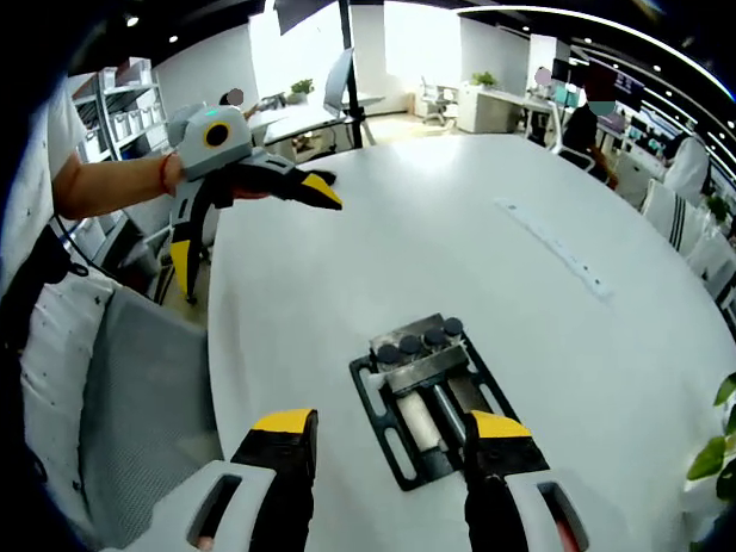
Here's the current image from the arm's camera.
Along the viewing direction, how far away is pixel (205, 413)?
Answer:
I'd estimate 0.245m.
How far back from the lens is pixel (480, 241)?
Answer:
Looks like 0.390m.
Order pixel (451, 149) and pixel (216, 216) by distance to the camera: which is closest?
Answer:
Pixel (451, 149) is closer to the camera.
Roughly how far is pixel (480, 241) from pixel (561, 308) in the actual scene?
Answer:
Approximately 0.172m.
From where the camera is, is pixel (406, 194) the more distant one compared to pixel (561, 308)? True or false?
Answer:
true
